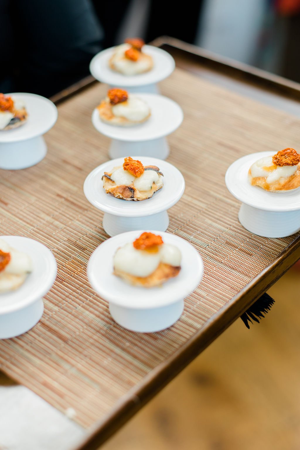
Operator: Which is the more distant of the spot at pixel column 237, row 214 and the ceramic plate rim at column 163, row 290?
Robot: The spot at pixel column 237, row 214 is the more distant one.
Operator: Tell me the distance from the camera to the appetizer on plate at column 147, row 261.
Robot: Estimated at 19.5 in.
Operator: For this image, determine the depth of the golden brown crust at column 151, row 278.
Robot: The depth is 19.4 in.
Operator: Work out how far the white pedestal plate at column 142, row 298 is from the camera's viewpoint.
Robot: About 19.1 in.
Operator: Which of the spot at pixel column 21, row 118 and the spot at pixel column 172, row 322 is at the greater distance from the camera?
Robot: The more distant is the spot at pixel column 21, row 118.
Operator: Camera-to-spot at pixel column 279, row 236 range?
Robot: Roughly 23.5 in from the viewpoint.
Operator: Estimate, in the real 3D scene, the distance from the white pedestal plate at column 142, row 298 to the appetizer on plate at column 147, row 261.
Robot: ~1.0 in
